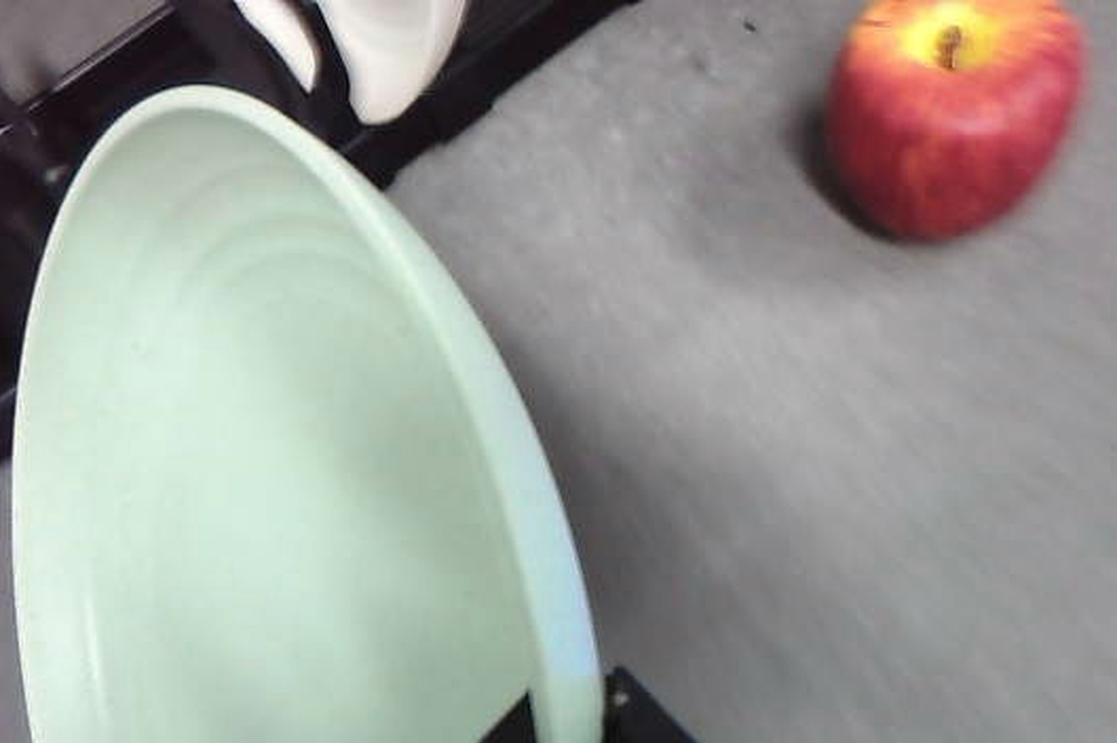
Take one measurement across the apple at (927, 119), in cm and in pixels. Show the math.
Physical size ≈ 7.0 cm
Edges: (826, 119), (1071, 119)
Size in the image = 1071 - 826 = 245 px
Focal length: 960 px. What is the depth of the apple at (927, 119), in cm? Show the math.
Distance from the camera = focal length * physical size / size in the image = 960 * 7.0 / 245 = 27.4 cm
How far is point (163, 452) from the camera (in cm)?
21.4
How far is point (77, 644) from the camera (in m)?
0.22
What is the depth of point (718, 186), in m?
0.34
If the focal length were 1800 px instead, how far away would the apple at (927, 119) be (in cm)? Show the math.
Distance from the camera = focal length * physical size / size in the image = 1800 * 7.0 / 245 = 51.4 cm
